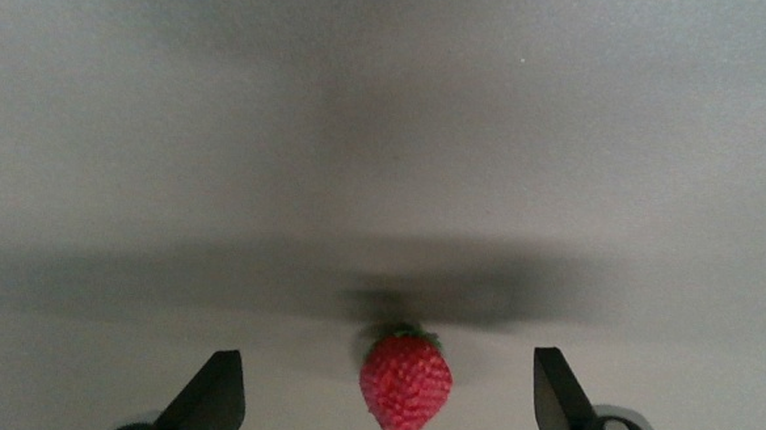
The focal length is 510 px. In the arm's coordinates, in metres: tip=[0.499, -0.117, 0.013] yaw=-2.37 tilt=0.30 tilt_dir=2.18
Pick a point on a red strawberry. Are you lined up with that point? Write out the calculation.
Red strawberry: at (407, 376)
Spot straight below the gripper: (391, 348)
Gap right in the image ~ 0.006 m
Gap up in the image ~ -0.006 m
Image right, in the arm's axes = (cos(yaw), sin(yaw)) = (cos(-2.37), sin(-2.37)) = (-0.717, -0.697)
Image up, in the arm's axes = (-sin(yaw), cos(yaw)) = (0.697, -0.717)
Move = gap right * image right + gap up * image up = 0.006 * (-0.717, -0.697) + (-0.006) * (0.697, -0.717) = (-0.008, 0.000) m
Target = tip + move = (0.499, -0.117) + (-0.008, 0.000) = (0.491, -0.117) m
Length of the move = sqrt((-0.008)**2 + 0.000**2) = 0.008 m
Lined up (within 0.02 m)? 0.008 < 0.02, so yes
